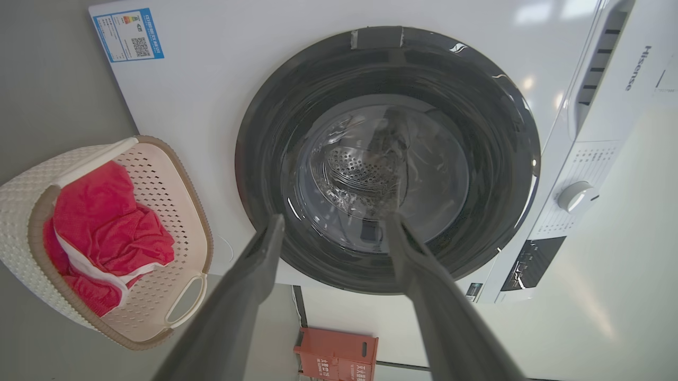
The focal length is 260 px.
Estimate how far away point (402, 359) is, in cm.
168.6
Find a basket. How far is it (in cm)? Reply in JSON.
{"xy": [137, 326], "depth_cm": 41.1}
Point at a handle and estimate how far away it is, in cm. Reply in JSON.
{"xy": [172, 324], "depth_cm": 42.7}
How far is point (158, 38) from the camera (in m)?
0.386
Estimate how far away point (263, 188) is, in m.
0.474
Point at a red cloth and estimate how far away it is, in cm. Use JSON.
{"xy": [109, 226], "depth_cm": 41.3}
